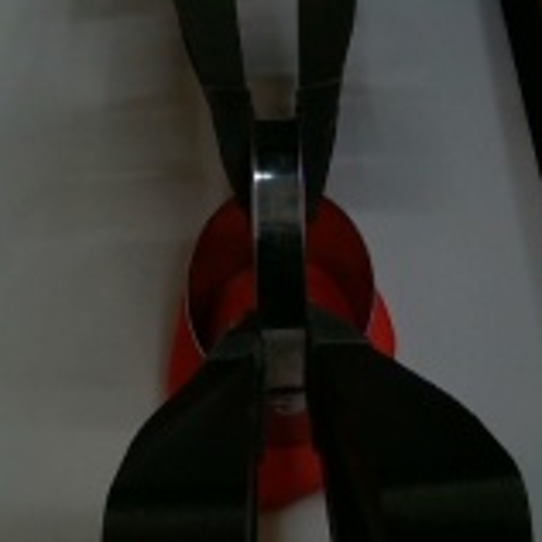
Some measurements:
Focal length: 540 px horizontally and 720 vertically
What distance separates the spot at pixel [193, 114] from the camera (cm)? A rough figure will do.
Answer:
Roughly 25 centimeters.
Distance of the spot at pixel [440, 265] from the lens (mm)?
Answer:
Roughly 216 millimeters.
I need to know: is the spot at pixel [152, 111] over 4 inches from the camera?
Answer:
Yes.
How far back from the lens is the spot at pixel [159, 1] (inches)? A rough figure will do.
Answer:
Roughly 11 inches.
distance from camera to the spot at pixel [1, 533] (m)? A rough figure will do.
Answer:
Roughly 0.18 meters.
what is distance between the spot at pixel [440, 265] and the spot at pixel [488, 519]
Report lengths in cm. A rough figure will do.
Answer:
Roughly 15 centimeters.
